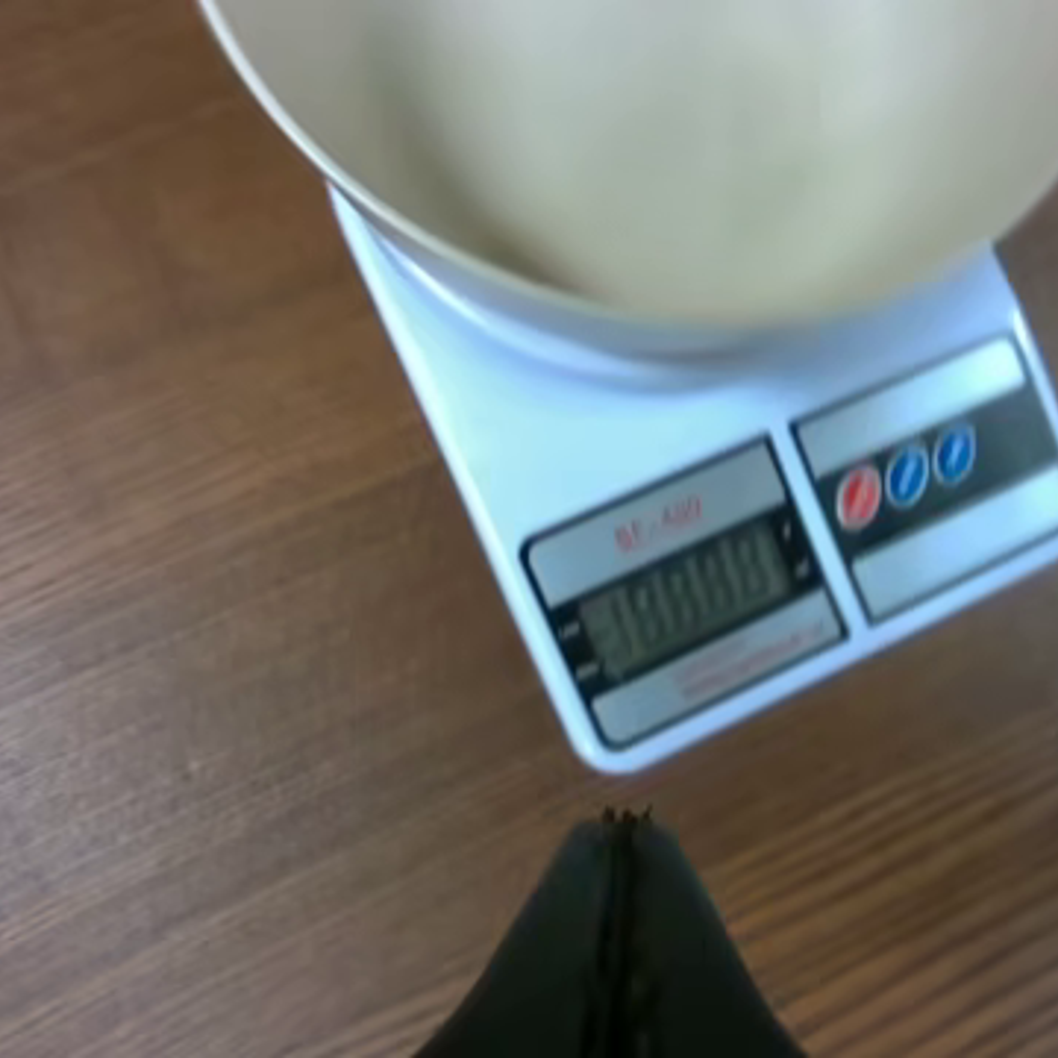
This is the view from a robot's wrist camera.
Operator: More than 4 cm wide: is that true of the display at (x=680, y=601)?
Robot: no
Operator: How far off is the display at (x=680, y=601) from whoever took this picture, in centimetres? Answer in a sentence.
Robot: Along the camera's viewing axis, the display at (x=680, y=601) is 23.2 cm out.
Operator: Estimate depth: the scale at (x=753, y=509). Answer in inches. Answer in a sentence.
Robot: From where the picture was taken, the scale at (x=753, y=509) is about 9.2 in away.
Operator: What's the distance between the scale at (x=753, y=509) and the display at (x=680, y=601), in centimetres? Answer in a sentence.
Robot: The distance of the scale at (x=753, y=509) from the display at (x=680, y=601) is about 2.9 cm.
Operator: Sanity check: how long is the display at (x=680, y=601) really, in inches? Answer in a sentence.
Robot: End to end, the display at (x=680, y=601) spans about 2.0 in.
